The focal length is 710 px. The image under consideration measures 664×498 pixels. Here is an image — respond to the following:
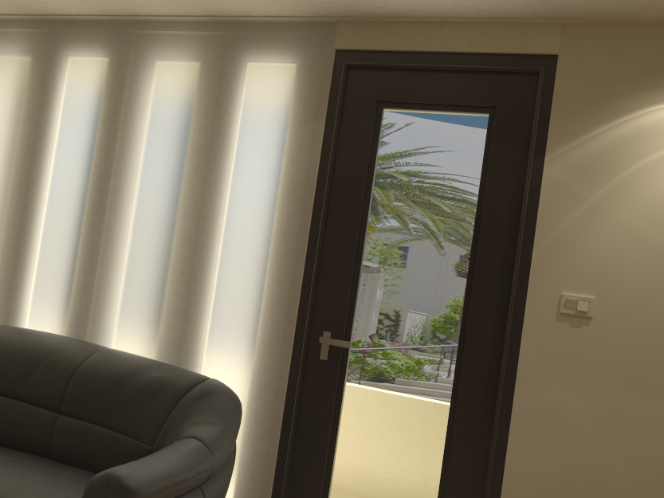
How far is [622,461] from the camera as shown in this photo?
279cm

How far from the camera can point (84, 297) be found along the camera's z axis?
12.1 feet

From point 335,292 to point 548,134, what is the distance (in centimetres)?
116

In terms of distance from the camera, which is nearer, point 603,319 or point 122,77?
point 603,319

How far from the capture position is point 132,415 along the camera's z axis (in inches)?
120

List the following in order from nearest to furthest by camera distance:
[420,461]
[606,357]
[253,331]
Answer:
[606,357] → [420,461] → [253,331]

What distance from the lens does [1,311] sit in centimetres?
385

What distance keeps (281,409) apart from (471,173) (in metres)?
1.38

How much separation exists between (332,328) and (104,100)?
174 cm

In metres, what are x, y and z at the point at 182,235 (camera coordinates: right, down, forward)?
(-0.75, -0.07, 3.52)

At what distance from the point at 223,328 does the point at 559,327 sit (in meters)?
1.54

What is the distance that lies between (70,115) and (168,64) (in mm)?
642

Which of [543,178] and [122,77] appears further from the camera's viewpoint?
[122,77]

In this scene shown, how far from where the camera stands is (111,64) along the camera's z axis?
3747 millimetres

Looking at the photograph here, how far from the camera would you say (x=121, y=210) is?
365cm

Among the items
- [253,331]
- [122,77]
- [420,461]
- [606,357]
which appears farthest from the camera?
[122,77]

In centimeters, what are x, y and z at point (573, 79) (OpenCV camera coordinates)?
(102, -71, 297)

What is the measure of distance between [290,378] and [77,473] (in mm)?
986

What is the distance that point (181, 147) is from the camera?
3562mm

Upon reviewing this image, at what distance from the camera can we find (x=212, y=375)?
339cm

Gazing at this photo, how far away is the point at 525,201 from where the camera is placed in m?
2.99

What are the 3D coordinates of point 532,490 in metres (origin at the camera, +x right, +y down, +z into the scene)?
(0.82, 0.98, 2.89)

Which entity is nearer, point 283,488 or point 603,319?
point 603,319
